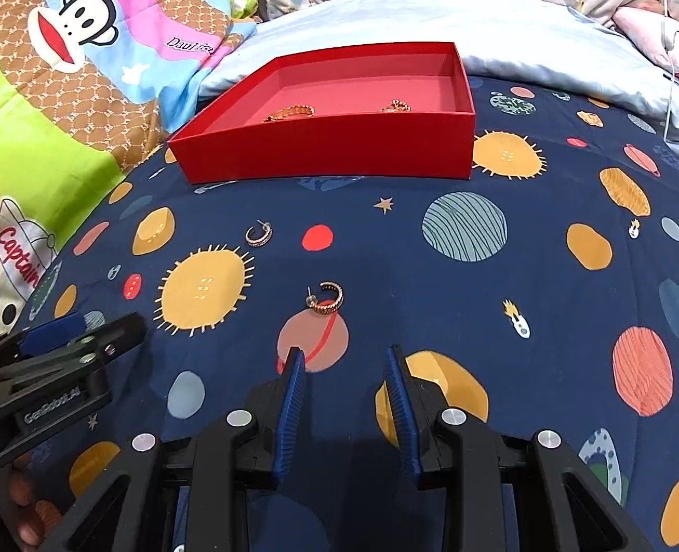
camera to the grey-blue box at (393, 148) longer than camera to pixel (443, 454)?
No grey-blue box in this image
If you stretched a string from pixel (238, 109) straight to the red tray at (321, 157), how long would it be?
7.0 inches
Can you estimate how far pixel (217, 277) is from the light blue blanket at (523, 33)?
27.0 inches
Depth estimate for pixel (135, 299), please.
7.5 inches
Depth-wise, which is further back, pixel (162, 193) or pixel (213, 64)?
Pixel (213, 64)
